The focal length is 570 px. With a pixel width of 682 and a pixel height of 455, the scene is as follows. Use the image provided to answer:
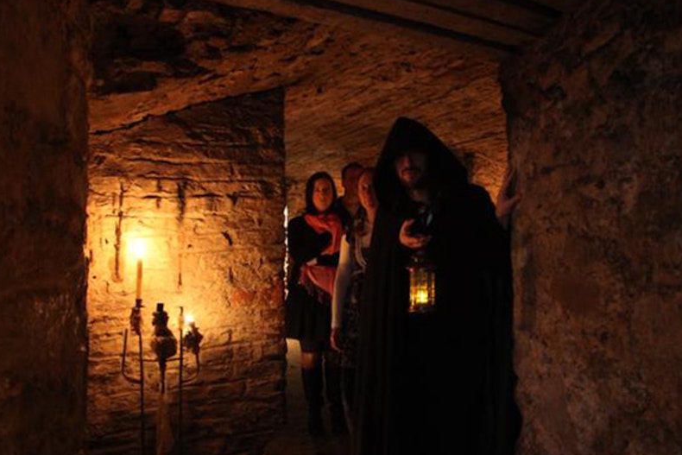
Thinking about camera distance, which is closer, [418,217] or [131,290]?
[418,217]

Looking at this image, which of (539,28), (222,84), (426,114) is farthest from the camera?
(426,114)

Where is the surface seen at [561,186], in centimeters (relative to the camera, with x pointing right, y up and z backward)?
(84, 16, -207)

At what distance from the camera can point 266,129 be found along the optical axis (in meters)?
4.26

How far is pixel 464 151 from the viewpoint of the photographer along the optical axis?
651 centimetres

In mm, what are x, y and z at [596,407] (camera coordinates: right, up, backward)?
(880, -616, -1861)

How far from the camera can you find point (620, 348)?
1.73 meters

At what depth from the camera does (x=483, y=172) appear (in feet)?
22.1

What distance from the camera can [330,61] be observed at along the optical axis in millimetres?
3766

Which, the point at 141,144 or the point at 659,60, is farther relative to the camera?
the point at 141,144

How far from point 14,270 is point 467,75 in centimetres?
329

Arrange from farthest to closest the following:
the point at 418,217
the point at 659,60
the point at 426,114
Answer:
the point at 426,114 → the point at 418,217 → the point at 659,60

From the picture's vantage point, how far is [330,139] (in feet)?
20.4

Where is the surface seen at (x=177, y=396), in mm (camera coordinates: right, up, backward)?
(-1082, -1147, -4032)

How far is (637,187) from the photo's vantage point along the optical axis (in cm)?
166

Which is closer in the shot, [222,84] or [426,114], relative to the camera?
[222,84]

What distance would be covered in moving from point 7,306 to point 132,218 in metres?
2.56

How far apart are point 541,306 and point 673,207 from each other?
0.79 m

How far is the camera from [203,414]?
13.5ft

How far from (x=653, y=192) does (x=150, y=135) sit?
3265 millimetres

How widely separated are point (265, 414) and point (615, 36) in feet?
11.5

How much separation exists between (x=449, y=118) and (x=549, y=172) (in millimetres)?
3116

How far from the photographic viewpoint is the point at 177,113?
4.04 m
